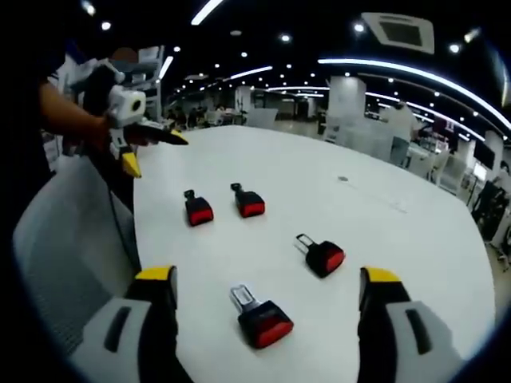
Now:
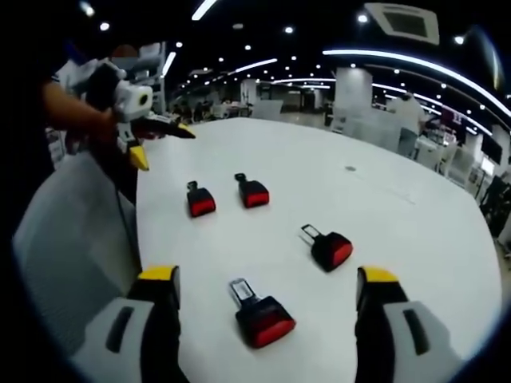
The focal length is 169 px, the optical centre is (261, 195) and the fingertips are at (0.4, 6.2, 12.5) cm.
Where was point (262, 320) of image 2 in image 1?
[263, 323]
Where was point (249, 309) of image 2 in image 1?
[250, 313]
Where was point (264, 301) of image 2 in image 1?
[264, 305]
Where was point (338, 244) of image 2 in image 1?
[331, 252]
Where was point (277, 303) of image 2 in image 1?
[276, 307]
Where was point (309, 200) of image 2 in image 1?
[303, 210]
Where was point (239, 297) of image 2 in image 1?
[240, 302]
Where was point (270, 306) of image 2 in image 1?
[269, 310]
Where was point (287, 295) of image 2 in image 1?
[285, 300]
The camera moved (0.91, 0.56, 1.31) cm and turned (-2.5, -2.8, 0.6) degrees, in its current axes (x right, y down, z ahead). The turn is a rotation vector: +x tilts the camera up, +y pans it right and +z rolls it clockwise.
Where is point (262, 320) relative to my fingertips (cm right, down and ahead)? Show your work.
Same point in image 1: (263, 323)
Lens distortion: large, but it has little effect on this depth
With the camera's turn undone = (263, 323) rotated by (2.5, 2.8, -0.6) degrees = (272, 312)
Disparity in x = 272 - 262 = 10 px
Pixels from centre = 272 - 261 = 11 px
Depth = (focal length * move right - pixels from centre * move ahead) / disparity = (169 * 0.91 - 11 * 1.31) / 10 = (153.79 - 14.41) / 10 = 139.38 / 10 = 13.9 cm
Right of the camera ≈ 0.2 cm
Down from the camera ≈ 12.9 cm
Offset = (right, down, depth) - fingertips = (0.2, 12.9, 13.9) - (0.4, 6.2, 12.5) = (-0.2, 6.7, 1.4) cm
Between the fingers? no
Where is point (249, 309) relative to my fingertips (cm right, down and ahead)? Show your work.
Same point in image 1: (250, 313)
Lens distortion: large, but it has little effect on this depth
With the camera's turn undone = (250, 313) rotated by (2.5, 2.8, -0.6) degrees = (260, 302)
Disparity in x = 260 - 249 = 11 px
Pixels from centre = 260 - 261 = -1 px
Depth = (focal length * move right - pixels from centre * move ahead) / disparity = (169 * 0.91 - (-1) * 1.31) / 11 = (153.79 - (-1.31)) / 11 = 155.1 / 11 = 14.1 cm
Right of the camera ≈ -1.2 cm
Down from the camera ≈ 11.4 cm
Offset = (right, down, depth) - fingertips = (-1.2, 11.4, 14.1) - (0.4, 6.2, 12.5) = (-1.6, 5.2, 1.6) cm
Between the fingers? no
